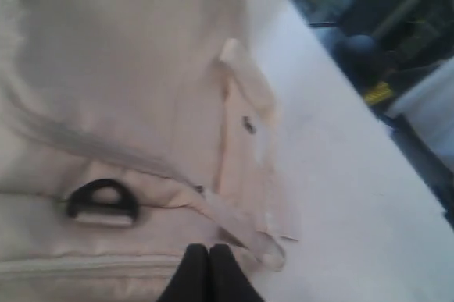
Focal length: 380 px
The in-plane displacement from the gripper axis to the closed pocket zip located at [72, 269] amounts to 3 in left and 3 in down.
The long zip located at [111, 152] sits 7 in from the gripper's fingertips.
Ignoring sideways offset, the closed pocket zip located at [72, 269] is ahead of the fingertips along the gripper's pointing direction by 4 in.
